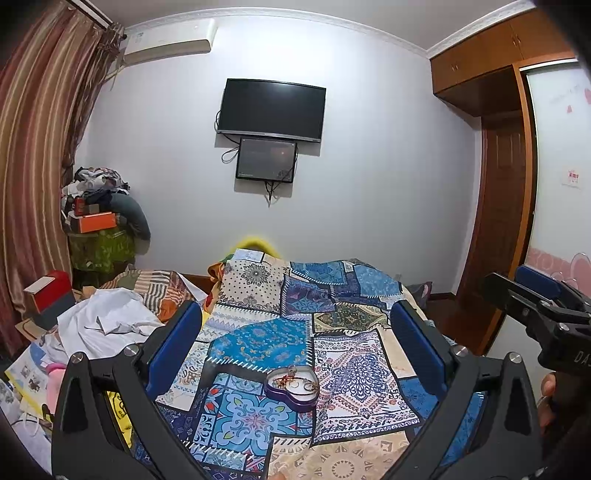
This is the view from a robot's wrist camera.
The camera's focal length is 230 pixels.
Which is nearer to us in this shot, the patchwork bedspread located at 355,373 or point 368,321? The patchwork bedspread located at 355,373.
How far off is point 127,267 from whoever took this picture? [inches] 53.6 in.
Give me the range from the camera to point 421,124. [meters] 1.586 m.
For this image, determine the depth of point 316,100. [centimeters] 140.3 cm.
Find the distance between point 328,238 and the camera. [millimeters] 1725 mm.
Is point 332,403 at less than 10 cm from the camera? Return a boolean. False
